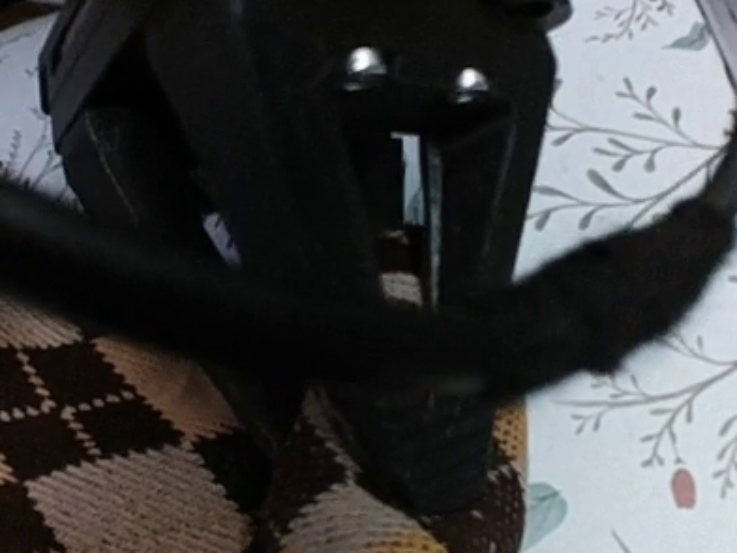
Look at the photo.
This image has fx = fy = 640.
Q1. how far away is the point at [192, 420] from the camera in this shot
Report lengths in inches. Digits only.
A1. 4.7

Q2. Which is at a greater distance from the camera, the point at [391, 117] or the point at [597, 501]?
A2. point at [597, 501]

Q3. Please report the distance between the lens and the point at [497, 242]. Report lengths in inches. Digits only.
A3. 3.9

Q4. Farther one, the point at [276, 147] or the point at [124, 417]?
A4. point at [124, 417]

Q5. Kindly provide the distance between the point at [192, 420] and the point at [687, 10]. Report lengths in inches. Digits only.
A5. 8.5

